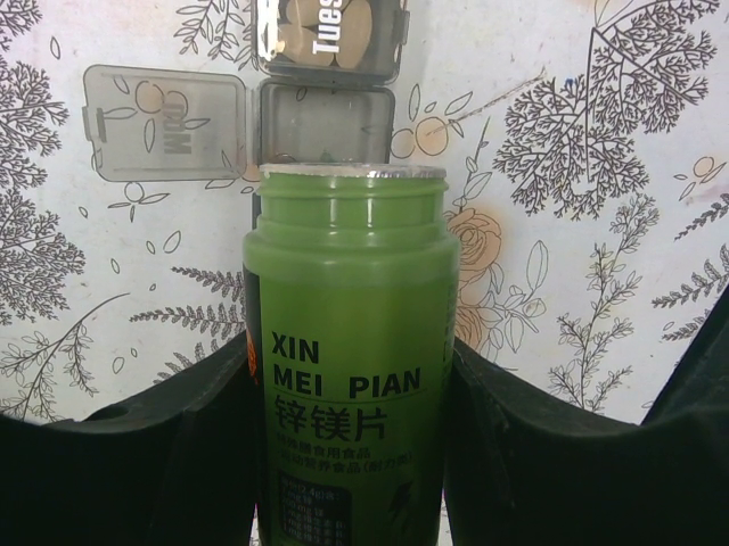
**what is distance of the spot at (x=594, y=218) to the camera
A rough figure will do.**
17 cm

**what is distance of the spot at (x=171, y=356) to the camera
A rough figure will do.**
18 cm

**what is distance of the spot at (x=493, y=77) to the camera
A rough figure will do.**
14 cm

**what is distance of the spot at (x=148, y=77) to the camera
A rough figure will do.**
14 cm

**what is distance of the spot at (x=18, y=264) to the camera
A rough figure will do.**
16 cm

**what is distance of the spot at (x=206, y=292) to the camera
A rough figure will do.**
17 cm

